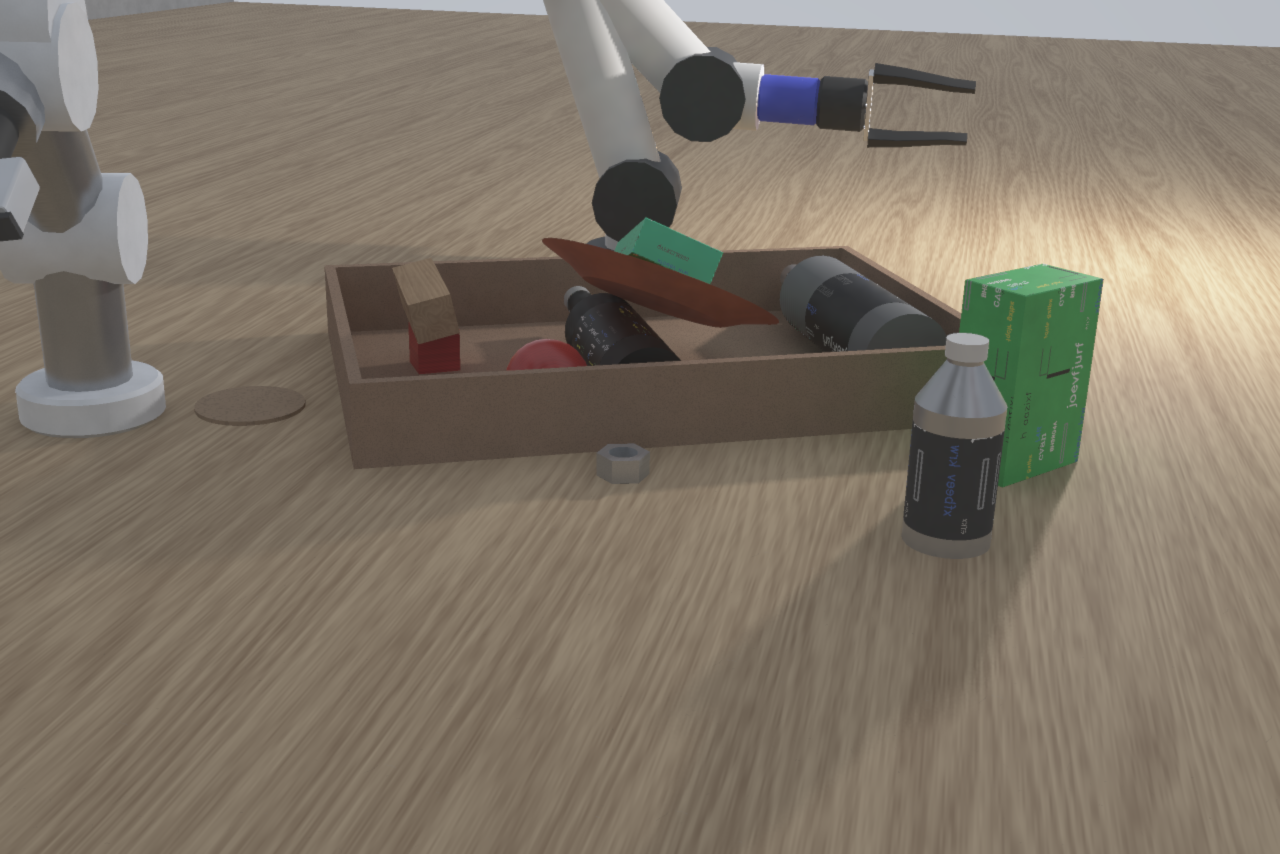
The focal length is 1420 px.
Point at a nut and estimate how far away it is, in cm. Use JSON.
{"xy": [623, 463], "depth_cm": 115.5}
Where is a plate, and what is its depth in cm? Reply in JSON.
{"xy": [658, 286], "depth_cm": 127.6}
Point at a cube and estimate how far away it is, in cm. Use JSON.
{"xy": [435, 354], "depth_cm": 140.3}
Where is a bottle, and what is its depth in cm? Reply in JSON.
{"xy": [955, 455], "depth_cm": 101.6}
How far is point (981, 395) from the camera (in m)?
1.010
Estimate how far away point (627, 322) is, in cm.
132.3
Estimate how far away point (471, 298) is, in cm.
155.5
